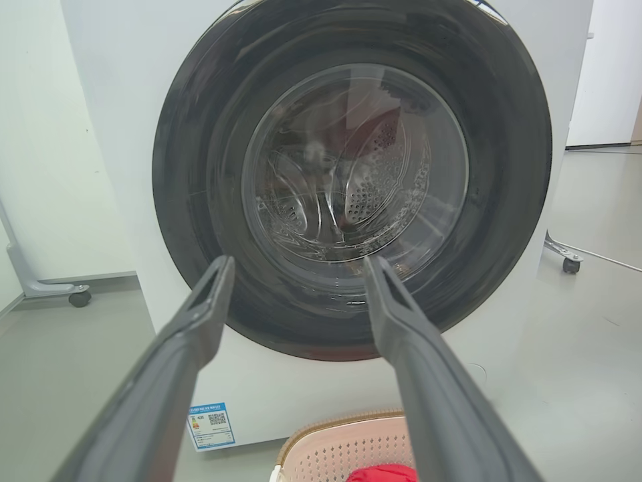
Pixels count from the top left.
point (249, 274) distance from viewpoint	43.4 centimeters
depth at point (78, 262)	103.8 centimeters
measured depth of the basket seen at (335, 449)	49.7 centimeters
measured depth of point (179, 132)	34.4 centimeters
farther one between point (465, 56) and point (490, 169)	point (490, 169)
